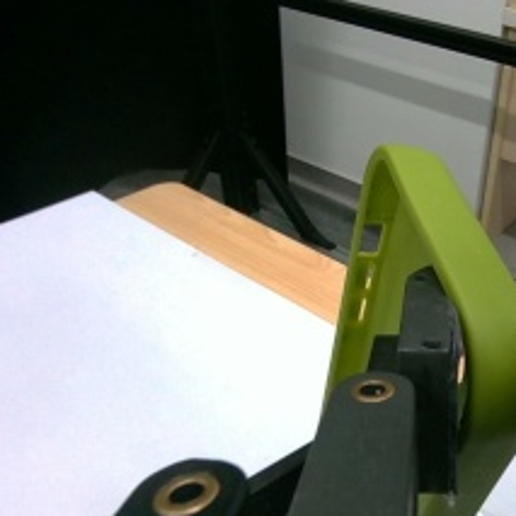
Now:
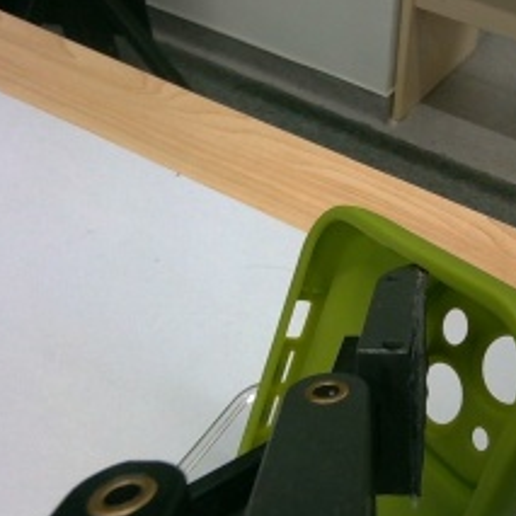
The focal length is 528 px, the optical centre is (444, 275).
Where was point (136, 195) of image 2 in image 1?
[326, 349]
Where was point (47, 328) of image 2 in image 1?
[283, 438]
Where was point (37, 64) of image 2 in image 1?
[253, 246]
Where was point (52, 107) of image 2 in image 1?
[264, 279]
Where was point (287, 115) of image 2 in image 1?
hidden
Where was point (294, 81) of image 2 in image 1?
hidden
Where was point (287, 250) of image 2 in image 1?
hidden
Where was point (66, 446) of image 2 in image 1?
hidden
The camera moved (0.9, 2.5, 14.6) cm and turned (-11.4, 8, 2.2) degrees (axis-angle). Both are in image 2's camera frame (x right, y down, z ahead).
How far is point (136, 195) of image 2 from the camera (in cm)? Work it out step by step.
In image 1: (326, 349)
Lens distortion: small
Corrected for the turn = (326, 349) rotated by (11.4, -8, -2.2) degrees = (248, 250)
Disparity in x = 248 - 136 = 112 px
Pixels from centre = 248 - 444 = -196 px
Depth = (focal length * move right - pixels from centre * move ahead) / disparity = (528 * 0.9 - (-196) * 14.6) / 112 = (475.2 - (-2861.6)) / 112 = 3336.8 / 112 = 29.8 cm
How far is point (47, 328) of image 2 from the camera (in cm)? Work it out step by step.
In image 1: (283, 438)
Lens distortion: too large to triangulate
Depth ~ 22.9 cm
